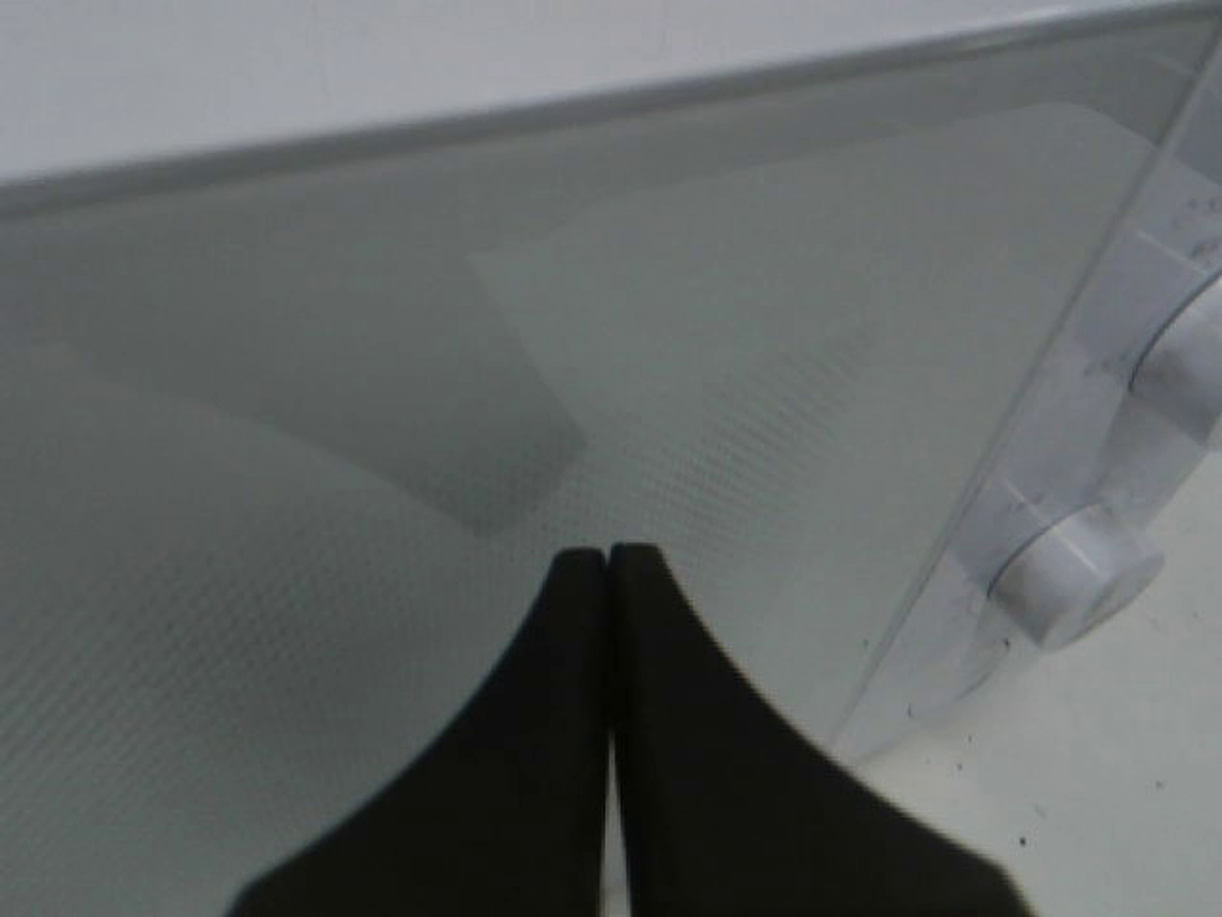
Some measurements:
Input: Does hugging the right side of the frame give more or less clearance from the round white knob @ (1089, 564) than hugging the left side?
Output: Less
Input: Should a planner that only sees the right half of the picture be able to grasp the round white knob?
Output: Yes
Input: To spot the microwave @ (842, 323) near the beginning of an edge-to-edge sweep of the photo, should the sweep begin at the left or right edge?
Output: Right
